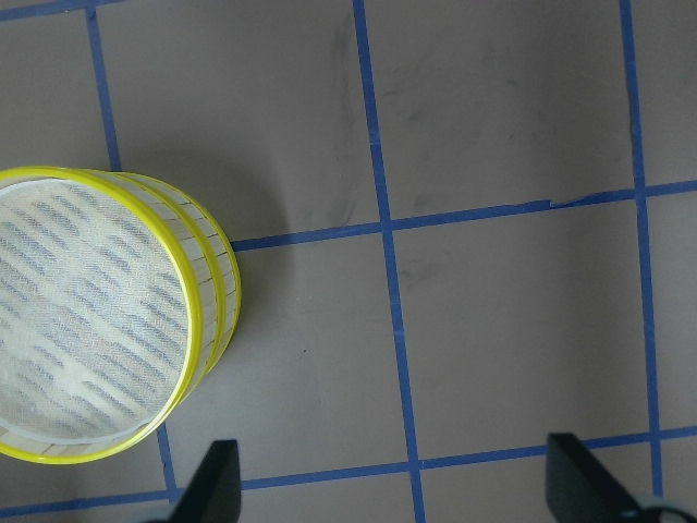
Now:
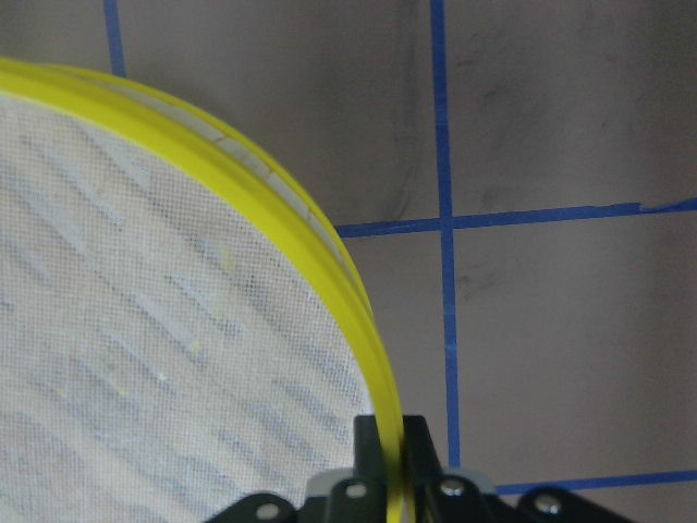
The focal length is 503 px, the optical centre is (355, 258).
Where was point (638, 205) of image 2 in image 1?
[548, 202]
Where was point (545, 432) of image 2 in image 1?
[488, 405]
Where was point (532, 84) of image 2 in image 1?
[447, 106]
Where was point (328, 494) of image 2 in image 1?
on the gripper
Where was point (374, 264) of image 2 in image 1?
[327, 264]
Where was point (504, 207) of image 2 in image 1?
[434, 210]
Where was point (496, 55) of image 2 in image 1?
[415, 85]
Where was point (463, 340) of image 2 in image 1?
[409, 326]
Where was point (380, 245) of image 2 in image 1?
[332, 248]
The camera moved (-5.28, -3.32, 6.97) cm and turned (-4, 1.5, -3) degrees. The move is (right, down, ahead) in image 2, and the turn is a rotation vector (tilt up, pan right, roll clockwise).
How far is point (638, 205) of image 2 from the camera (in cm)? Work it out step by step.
Same point in image 1: (548, 202)
Lens distortion: small
Without the rotation = (548, 202) rotated by (4, -1.5, 3) degrees = (538, 177)
Disparity in x = 538 − 638 = -100 px
Pixels from centre = 538 − 355 = 183 px
Depth = (focal length × move right − pixels from centre × move ahead) / disparity = (503 × (-5.28) − 183 × 6.97) / (-100) = (-2655.84 − 1275.51) / (-100) = -3931.35 / (-100) = 39.3 cm
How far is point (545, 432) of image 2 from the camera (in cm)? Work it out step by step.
Same point in image 1: (488, 405)
Lens distortion: small
Without the rotation = (488, 405) rotated by (4, -1.5, 3) degrees = (465, 373)
Disparity in x = 465 − 545 = -80 px
Pixels from centre = 465 − 355 = 110 px
Depth = (focal length × move right − pixels from centre × move ahead) / disparity = (503 × (-5.28) − 110 × 6.97) / (-80) = (-2655.84 − 766.7) / (-80) = -3422.54 / (-80) = 42.8 cm
